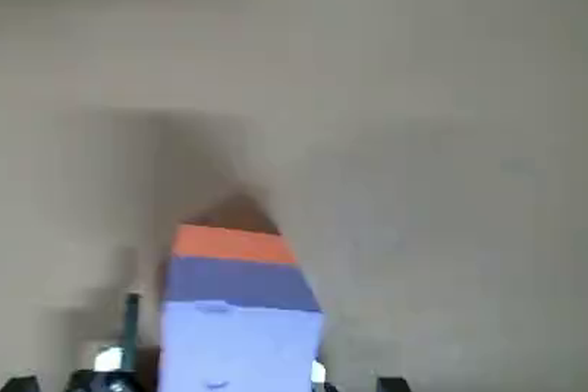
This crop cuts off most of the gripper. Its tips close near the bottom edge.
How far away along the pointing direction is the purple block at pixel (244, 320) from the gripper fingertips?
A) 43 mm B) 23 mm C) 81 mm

A) 43 mm

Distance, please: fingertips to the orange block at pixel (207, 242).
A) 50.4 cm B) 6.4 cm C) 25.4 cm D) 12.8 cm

D) 12.8 cm

